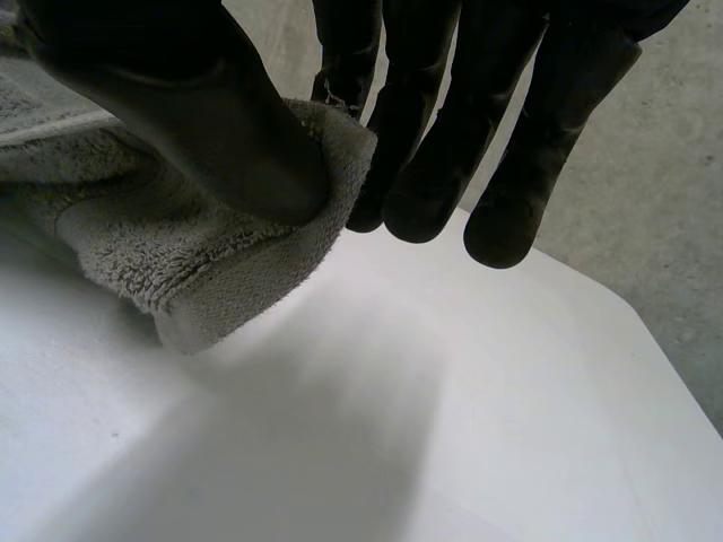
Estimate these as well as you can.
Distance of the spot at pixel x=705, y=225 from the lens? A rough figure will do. 60 cm
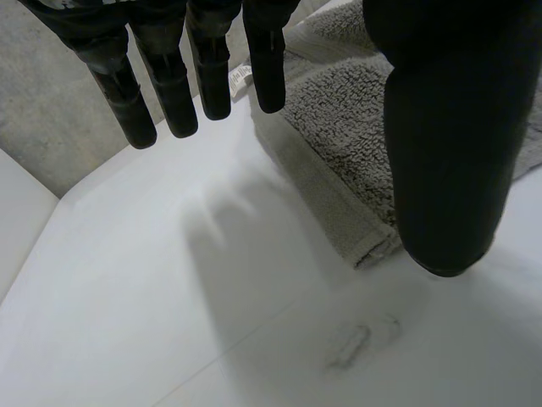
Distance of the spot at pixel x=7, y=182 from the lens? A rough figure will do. 49 cm
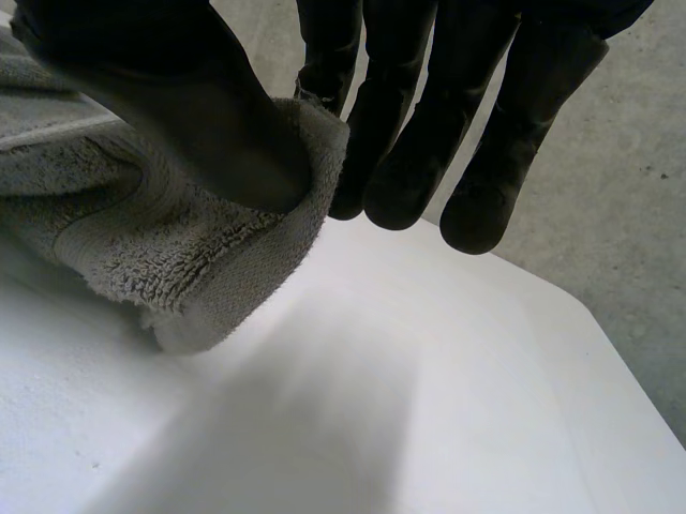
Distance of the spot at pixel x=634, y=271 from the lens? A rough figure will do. 63 cm
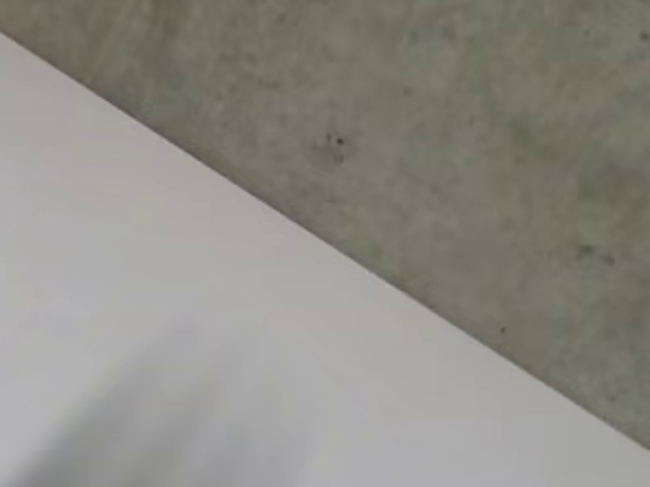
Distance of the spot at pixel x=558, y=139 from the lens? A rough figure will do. 65 cm
